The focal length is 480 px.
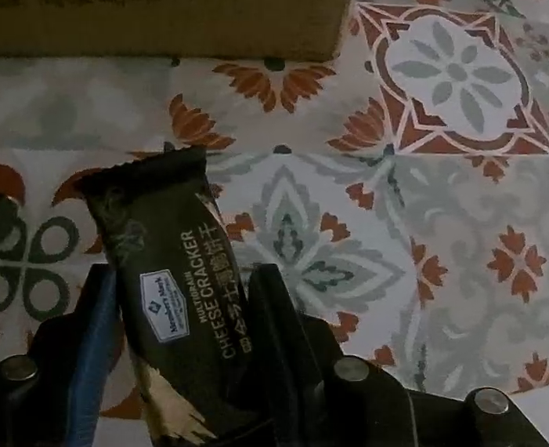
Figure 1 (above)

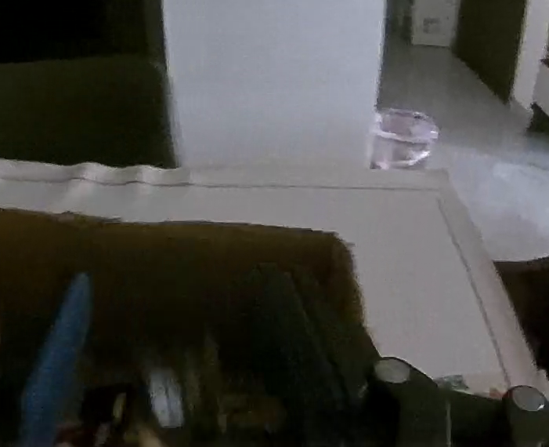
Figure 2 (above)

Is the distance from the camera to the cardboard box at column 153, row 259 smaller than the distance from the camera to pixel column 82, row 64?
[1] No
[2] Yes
2
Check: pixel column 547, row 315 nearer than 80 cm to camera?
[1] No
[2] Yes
2
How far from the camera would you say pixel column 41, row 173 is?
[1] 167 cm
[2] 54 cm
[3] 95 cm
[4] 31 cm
2
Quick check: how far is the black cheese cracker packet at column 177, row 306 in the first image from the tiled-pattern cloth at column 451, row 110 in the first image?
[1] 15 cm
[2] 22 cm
1
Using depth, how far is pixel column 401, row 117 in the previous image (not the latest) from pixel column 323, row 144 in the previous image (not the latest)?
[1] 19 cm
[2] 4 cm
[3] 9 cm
2
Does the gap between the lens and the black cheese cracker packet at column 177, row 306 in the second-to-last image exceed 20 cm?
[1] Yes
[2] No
2
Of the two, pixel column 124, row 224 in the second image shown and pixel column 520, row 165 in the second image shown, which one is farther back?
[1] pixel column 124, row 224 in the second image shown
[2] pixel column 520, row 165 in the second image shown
2
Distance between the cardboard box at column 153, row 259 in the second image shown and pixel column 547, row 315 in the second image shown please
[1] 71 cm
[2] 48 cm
2
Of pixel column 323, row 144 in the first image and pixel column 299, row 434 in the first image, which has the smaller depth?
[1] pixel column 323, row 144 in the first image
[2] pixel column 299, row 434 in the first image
2
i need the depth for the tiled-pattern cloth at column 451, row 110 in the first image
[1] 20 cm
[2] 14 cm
1
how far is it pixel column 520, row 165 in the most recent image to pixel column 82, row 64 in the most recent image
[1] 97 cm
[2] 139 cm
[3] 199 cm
3
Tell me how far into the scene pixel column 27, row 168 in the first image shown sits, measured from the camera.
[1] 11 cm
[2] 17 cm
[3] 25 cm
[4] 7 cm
2
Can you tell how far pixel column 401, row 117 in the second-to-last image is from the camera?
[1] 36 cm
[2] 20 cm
2
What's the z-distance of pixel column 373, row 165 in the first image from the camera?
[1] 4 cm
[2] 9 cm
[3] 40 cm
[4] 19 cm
4
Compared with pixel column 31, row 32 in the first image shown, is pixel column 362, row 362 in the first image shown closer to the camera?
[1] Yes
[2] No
1
